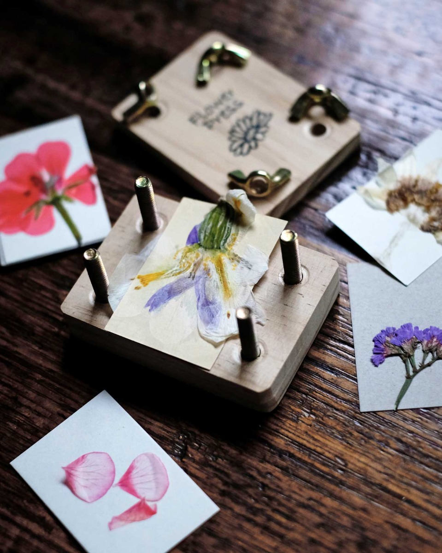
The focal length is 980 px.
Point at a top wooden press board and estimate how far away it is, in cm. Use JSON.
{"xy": [238, 116], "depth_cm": 41.7}
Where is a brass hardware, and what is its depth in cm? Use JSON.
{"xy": [260, 181], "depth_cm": 39.0}
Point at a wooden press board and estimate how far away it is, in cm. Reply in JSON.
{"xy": [229, 367], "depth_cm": 34.2}
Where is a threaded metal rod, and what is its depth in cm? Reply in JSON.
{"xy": [290, 257], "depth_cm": 34.3}
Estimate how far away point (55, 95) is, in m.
0.46
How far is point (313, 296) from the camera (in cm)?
35.2
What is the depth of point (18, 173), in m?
0.42
